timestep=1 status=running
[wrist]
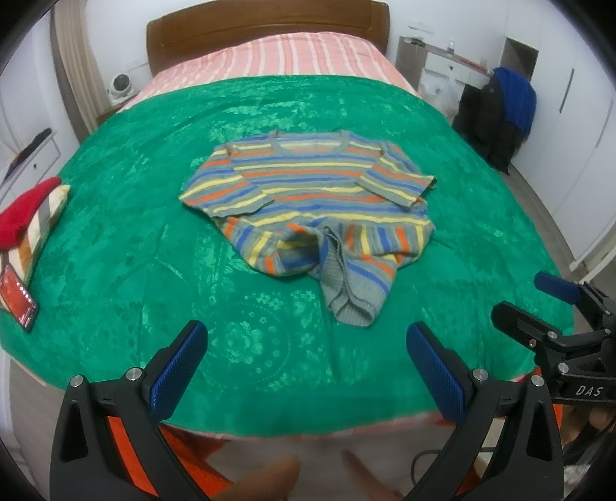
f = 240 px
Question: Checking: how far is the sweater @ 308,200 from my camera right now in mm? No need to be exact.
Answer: about 406 millimeters

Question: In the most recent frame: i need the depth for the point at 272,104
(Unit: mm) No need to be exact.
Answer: about 660 millimeters

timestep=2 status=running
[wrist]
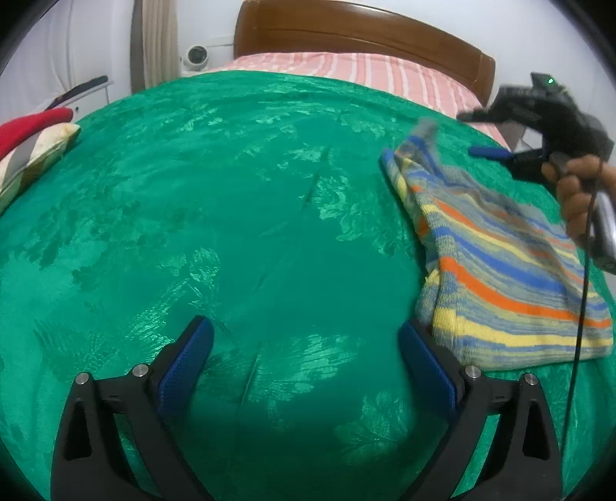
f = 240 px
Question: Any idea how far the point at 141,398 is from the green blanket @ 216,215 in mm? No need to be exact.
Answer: about 113 millimeters

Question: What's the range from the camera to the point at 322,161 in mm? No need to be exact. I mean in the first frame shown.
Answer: about 481 millimeters

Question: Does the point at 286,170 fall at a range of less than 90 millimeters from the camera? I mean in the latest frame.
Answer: no

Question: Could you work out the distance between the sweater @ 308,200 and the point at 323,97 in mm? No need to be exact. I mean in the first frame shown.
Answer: about 553 millimeters

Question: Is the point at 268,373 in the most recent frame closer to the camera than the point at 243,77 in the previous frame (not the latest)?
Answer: yes

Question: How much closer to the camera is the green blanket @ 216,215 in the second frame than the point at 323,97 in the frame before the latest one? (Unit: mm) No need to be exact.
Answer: 567 millimeters

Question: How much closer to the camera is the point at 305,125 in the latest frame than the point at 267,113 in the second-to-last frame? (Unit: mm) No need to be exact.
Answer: 348 millimeters

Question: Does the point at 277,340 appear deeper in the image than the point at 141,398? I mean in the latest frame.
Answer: yes

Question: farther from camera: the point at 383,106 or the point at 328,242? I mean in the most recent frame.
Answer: the point at 383,106

